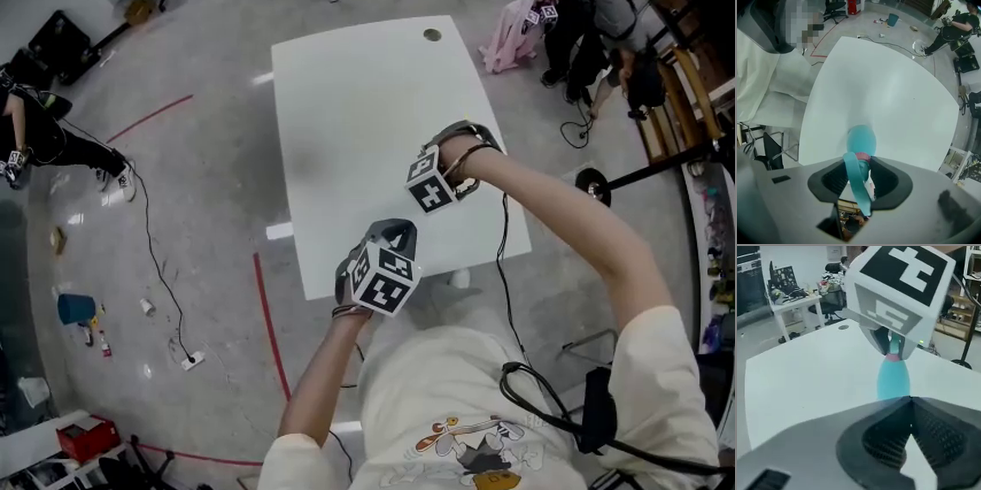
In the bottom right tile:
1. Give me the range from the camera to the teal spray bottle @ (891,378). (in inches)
9.7 inches
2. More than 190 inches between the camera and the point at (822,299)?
no
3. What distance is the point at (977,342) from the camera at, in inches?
61.9 inches
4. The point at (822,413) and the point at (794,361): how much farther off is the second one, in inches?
7.5 inches
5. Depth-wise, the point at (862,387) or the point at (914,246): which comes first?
the point at (914,246)
